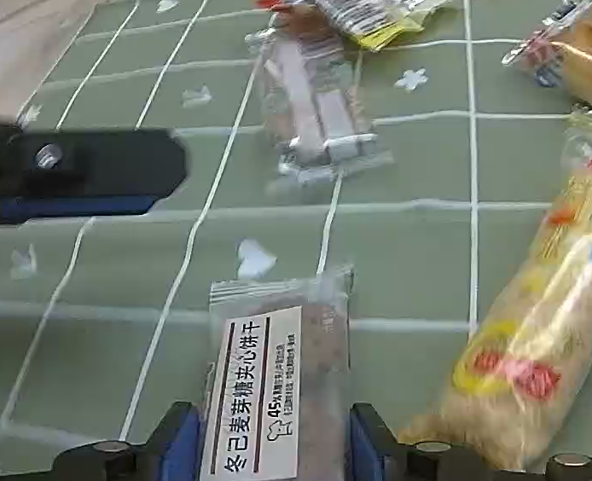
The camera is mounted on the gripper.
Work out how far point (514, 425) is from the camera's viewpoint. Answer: 0.139 metres
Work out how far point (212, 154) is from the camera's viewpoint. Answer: 0.263 metres
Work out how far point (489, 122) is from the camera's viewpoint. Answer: 0.236 metres
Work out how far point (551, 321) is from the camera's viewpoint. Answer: 0.153 metres
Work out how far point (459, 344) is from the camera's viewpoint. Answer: 0.180 metres
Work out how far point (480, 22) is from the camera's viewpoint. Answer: 0.281 metres
